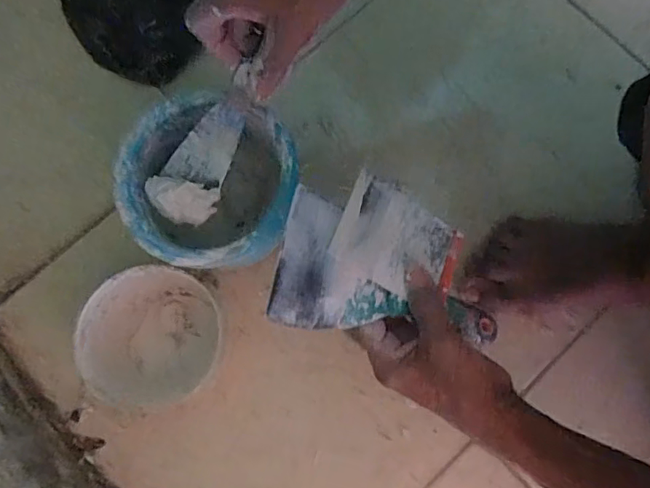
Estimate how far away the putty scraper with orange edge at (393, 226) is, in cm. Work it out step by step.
Edges: (332, 238), (460, 238)
Real span ≈ 9.7 cm
Span in the image = 460 - 332 = 128 px
Focal length ≈ 550 px
Distance = focal length · real span / span in the image = 550 · 9.7 / 128 = 41.7 cm
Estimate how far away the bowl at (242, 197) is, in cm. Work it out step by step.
Edges: (113, 180), (299, 180)
Real span ≈ 16.5 cm
Span in the image = 299 - 113 = 186 px
Distance = focal length · real span / span in the image = 550 · 16.5 / 186 = 48.8 cm
